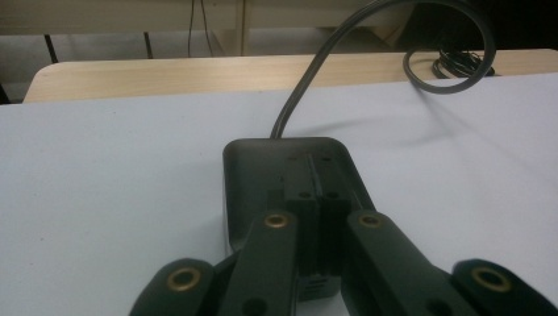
Q: How far off is the block at (290, 178) from whoever took this picture? Round it. Write numbers in words.
A: nine centimetres
Q: camera to point (273, 203) distance pls
Round it. Write numbers in words.
A: nine centimetres
Q: What's the range from the camera to point (115, 171)? Round it. Write numbers in words.
A: nineteen centimetres
